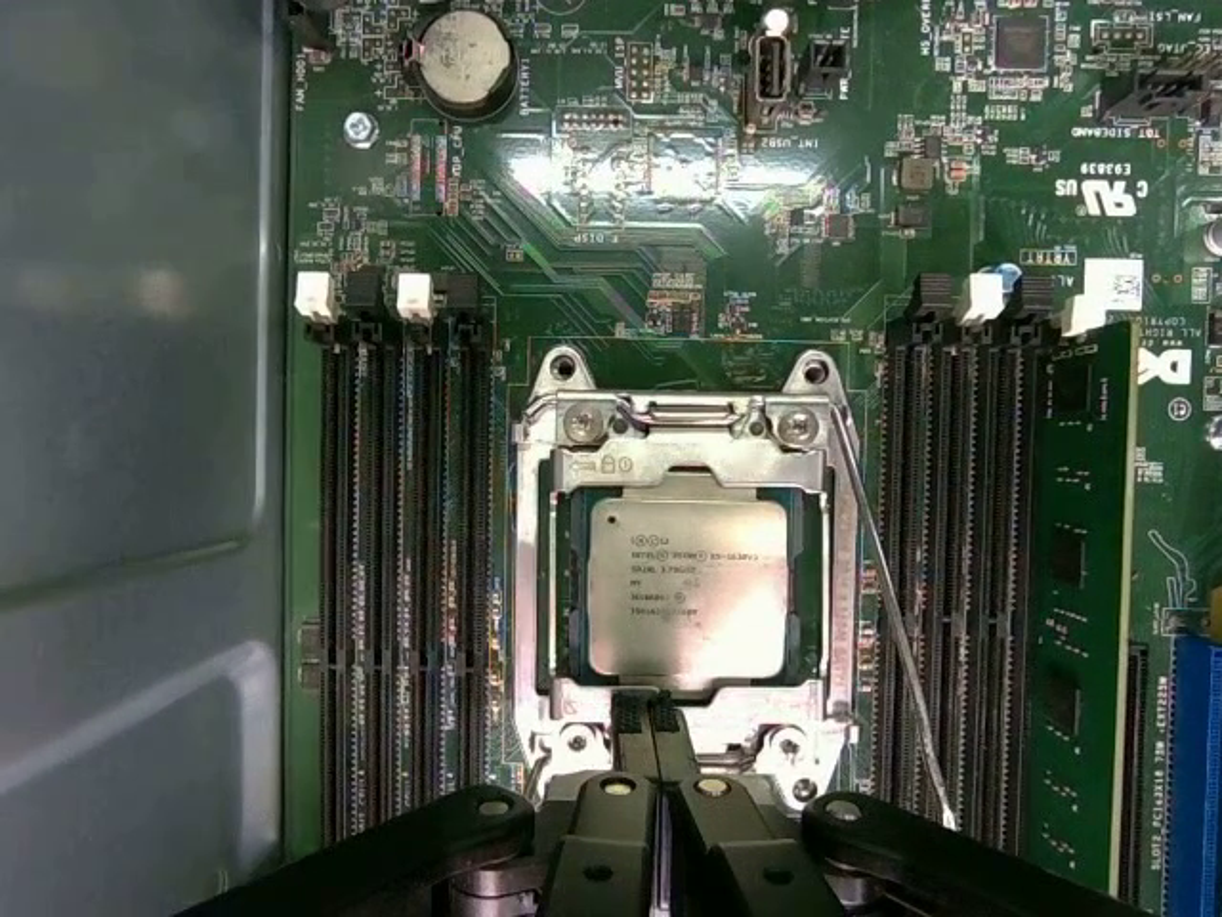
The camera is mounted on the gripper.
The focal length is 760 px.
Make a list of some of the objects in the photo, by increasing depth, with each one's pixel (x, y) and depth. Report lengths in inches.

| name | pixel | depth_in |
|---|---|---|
| green RAM module | [1087, 419] | 5.9 |
| black USB port | [772, 54] | 6.2 |
| black memory slot | [1007, 413] | 6.6 |
| black memory slot | [963, 428] | 6.6 |
| black memory slot | [335, 373] | 6.6 |
| blue expansion slot | [1188, 742] | 6.6 |
| black memory slot | [468, 386] | 6.6 |
| black memory slot | [915, 545] | 6.7 |
| green computer motherboard | [997, 224] | 6.7 |
| black memory slot | [938, 640] | 6.7 |
| black memory slot | [980, 703] | 6.7 |
| black memory slot | [390, 547] | 6.7 |
| black memory slot | [886, 725] | 6.8 |
| black memory slot | [1133, 810] | 6.8 |
| black memory slot | [434, 700] | 6.8 |
| black memory slot | [417, 744] | 6.8 |
| black memory slot | [350, 744] | 6.8 |
| black memory slot | [361, 784] | 6.8 |

